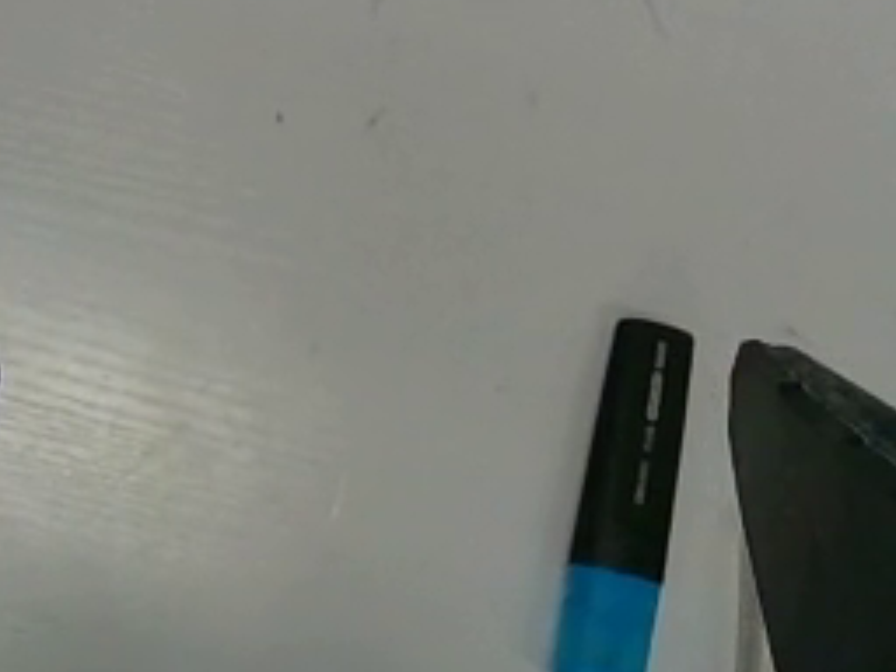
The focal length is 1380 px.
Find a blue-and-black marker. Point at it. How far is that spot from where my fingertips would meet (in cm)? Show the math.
Where the fingertips would meet: at (349, 362), depth ≈ 14.9 cm
Blue-and-black marker: at (621, 544), depth ≈ 37.9 cm
Forward = object depth - fingertip depth = 37.9 - 14.9 = 23.0 cm
Right of the fingertips ≈ 6.5 cm
Down from the fingertips ≈ 7.6 cm
Total distance = √(forward² + right² + down²) = √(23.0² + 6.5² + 7.6²) = 25.1 cm
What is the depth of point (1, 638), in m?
0.359
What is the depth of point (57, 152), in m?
0.392
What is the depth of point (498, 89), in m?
0.422
